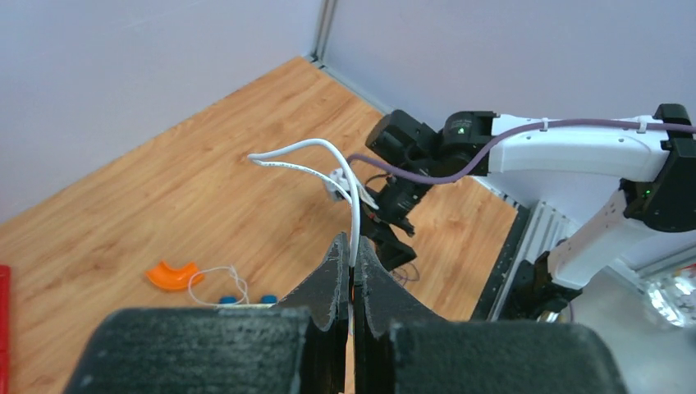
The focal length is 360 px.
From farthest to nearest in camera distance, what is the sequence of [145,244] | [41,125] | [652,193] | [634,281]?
[634,281] → [145,244] → [41,125] → [652,193]

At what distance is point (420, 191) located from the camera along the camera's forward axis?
513 mm

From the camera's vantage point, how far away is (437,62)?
85.3cm

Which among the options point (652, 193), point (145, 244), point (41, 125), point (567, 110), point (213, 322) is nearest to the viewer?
point (213, 322)

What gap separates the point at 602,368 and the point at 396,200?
1.598 feet

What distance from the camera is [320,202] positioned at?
728 millimetres

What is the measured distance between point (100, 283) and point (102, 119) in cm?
26.4

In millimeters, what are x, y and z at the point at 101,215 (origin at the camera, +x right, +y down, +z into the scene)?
(-425, 25, 590)

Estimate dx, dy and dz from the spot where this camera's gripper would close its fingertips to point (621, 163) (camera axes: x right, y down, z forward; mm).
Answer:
(302, -59, 246)

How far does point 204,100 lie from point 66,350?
1.666ft

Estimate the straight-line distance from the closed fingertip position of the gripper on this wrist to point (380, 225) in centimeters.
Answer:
36.5

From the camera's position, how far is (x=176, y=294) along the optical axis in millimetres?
558

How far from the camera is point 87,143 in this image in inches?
22.73

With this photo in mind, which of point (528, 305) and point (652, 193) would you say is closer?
point (652, 193)

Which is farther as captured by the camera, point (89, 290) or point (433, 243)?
point (433, 243)

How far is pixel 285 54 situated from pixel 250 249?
0.54 metres

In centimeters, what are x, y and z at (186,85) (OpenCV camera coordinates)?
(-32.7, -22.3, 68.7)

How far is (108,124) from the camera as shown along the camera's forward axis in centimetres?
58.9

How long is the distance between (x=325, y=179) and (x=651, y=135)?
0.39m

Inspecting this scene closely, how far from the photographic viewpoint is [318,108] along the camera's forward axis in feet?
2.87

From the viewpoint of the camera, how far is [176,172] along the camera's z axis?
67.1 cm

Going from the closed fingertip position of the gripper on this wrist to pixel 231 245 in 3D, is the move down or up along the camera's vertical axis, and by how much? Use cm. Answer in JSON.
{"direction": "down", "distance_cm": 6.3}

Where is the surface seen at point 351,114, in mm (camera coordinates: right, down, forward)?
(-7, -217, 897)

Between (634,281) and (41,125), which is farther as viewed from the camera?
(634,281)

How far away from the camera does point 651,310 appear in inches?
32.16

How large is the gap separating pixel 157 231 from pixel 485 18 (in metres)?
0.76

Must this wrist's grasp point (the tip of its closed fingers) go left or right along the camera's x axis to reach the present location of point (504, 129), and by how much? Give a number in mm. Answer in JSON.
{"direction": "right", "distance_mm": 185}
